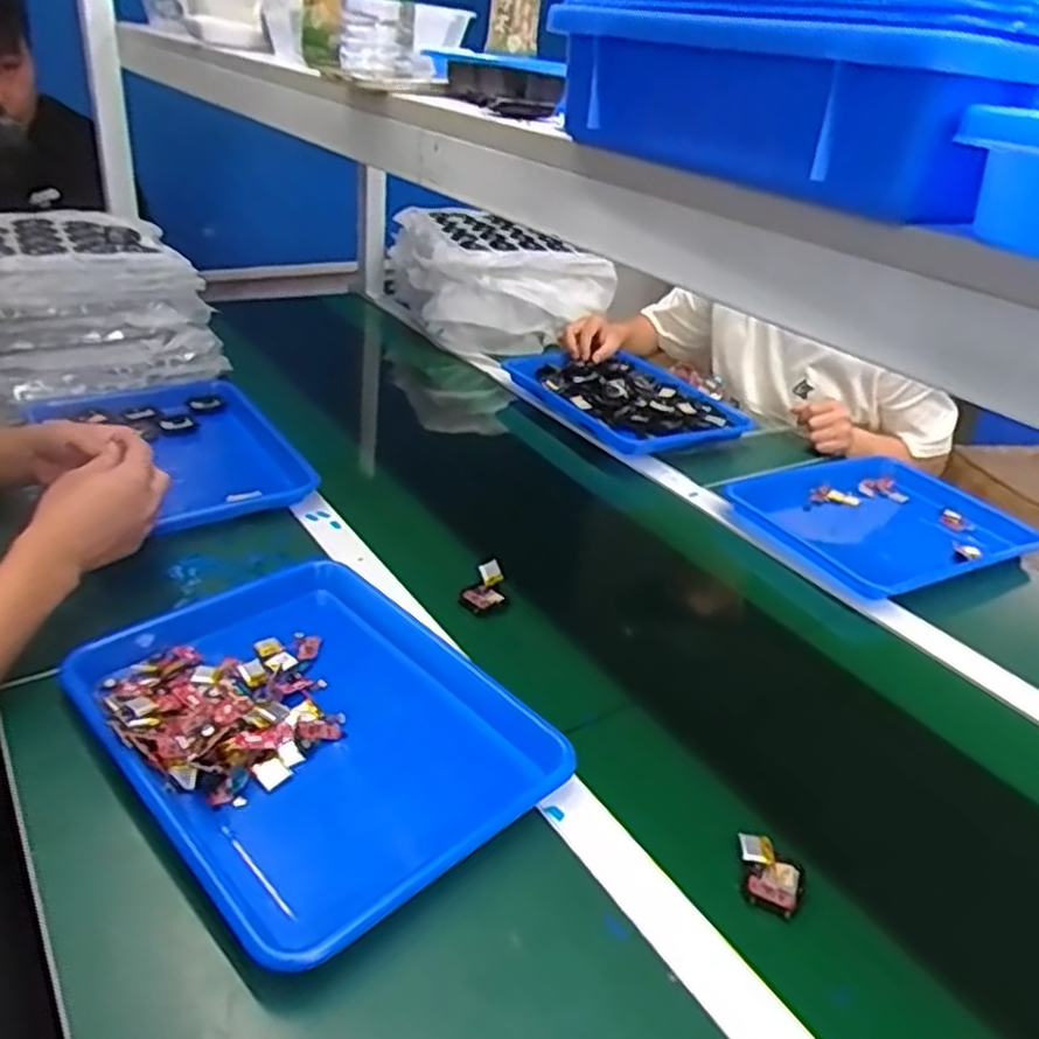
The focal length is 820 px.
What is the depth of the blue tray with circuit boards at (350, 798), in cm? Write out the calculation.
Edges: (136, 625), (357, 941)
True size ≈ 28.3 cm
Apparent size = √((357 − 136)² + (941 − 625)²) = 386 px
Distance = focal length × true size ÷ apparent size = 820 × 28.3 ÷ 386 = 60.1 cm
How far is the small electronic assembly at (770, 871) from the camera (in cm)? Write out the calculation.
Edges: (737, 838), (801, 897)
True size ≈ 5.8 cm
Apparent size = √((801 − 737)² + (897 − 838)²) = 87 px
Distance = focal length × true size ÷ apparent size = 820 × 5.8 ÷ 87 = 54.7 cm
